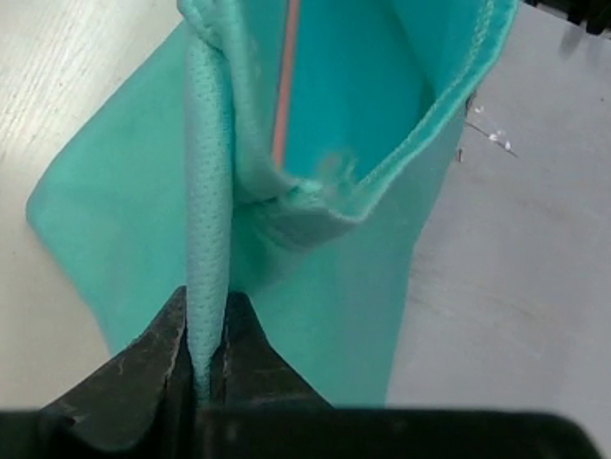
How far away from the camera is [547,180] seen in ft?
1.385

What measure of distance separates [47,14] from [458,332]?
332 mm

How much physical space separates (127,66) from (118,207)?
0.307ft

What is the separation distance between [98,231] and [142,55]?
119 millimetres

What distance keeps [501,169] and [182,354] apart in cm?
35.2

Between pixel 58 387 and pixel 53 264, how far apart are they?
7.5cm

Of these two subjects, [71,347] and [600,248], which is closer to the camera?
[71,347]

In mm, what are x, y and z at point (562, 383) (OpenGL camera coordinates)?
(154, -93, -406)

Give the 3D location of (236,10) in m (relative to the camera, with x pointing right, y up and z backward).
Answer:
(-0.011, 0.034, -0.100)

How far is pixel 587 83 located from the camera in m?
0.434

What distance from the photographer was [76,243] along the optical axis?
0.387 m

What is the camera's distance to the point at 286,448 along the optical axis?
34mm

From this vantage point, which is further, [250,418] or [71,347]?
[71,347]

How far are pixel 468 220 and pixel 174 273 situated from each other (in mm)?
184

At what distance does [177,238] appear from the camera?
1.223ft

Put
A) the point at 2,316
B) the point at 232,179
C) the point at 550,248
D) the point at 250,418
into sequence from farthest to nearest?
1. the point at 550,248
2. the point at 2,316
3. the point at 232,179
4. the point at 250,418

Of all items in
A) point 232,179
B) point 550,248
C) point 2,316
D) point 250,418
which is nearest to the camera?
point 250,418

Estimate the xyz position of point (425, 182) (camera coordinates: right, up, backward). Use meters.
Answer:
(0.072, 0.029, -0.405)

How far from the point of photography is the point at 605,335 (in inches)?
16.26

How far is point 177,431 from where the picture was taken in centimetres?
8.6

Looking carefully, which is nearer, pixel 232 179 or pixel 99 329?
pixel 232 179

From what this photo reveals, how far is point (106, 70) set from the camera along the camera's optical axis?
0.408 metres

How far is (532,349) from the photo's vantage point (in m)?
0.407
